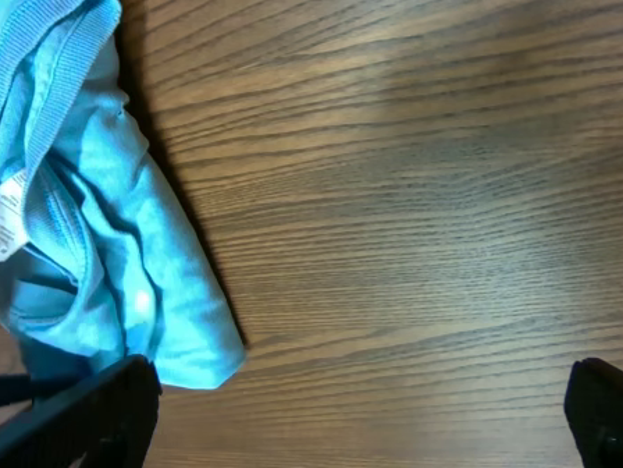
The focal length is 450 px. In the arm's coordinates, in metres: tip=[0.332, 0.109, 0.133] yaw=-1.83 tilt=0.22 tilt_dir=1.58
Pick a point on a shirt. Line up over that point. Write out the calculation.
Shirt: at (74, 205)
Where the gripper would land: (426, 153)
Gap right in the picture ≈ -0.166 m
Gap up in the picture ≈ -0.024 m
Picture right, in the arm's axes = (cos(yaw), sin(yaw)) = (cos(-1.83), sin(-1.83)) = (-0.256, -0.967)
Picture up, in the arm's axes = (-sin(yaw), cos(yaw)) = (0.967, -0.256)
Move = gap right × picture right + gap up × picture up = -0.166 × (-0.256, -0.967) + (-0.024) × (0.967, -0.256) = (0.019, 0.167) m
Target = tip + move = (0.332, 0.109) + (0.019, 0.167) = (0.351, 0.276) m
Distance to move = √(0.019² + 0.167²) = 0.168 m
Lined up before moving (within 0.02 m)? 0.168 ≥ 0.02, so no
